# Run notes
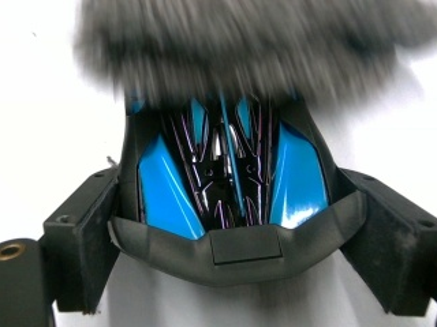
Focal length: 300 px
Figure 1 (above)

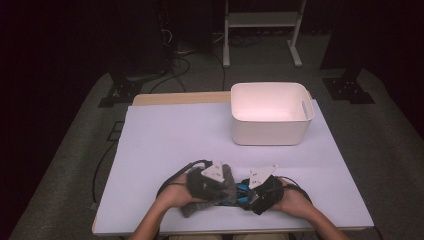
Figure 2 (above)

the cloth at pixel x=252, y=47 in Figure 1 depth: 80 millimeters
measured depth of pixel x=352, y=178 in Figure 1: 83 millimeters
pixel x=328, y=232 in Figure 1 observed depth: 70 millimeters
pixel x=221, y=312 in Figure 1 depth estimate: 96 millimeters
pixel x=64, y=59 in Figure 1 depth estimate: 136 millimeters
